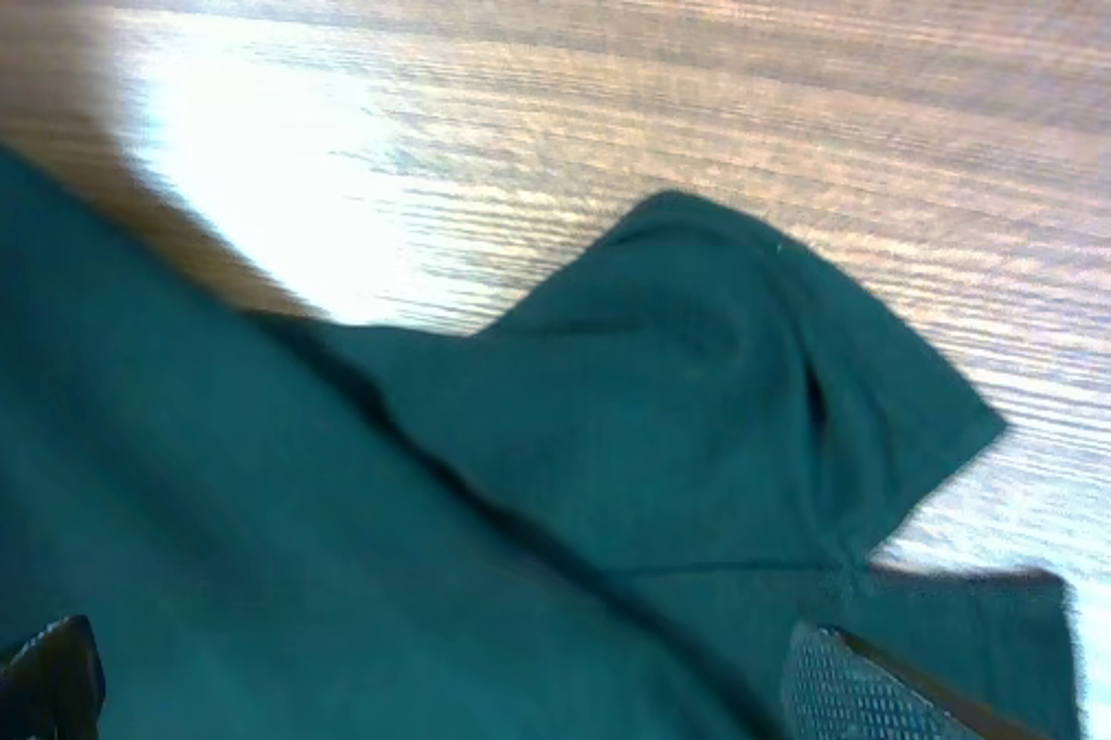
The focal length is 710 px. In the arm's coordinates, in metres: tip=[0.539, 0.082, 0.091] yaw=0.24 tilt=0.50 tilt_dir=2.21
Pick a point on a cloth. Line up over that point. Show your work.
Cloth: pixel (444, 561)
Going straight down, the gripper lands at: (535, 532)
Gap right in the picture: about -0.026 m
Gap up in the picture: about -0.009 m
Picture right, in the arm's axes = (cos(yaw), sin(yaw)) = (cos(0.24), sin(0.24)) = (0.971, 0.238)
Picture up, in the arm's axes = (-sin(yaw), cos(yaw)) = (-0.238, 0.971)
Move = gap right * picture right + gap up * picture up = -0.026 * (0.971, 0.238) + (-0.009) * (-0.238, 0.971) = (-0.023, -0.015) m
Target = tip + move = (0.539, 0.082) + (-0.023, -0.015) = (0.516, 0.067) m
Length of the move = sqrt((-0.023)^2 + (-0.015)^2) = 0.027 m
Lined up before the move (within 0.02 m)? 0.027 >= 0.02, so no
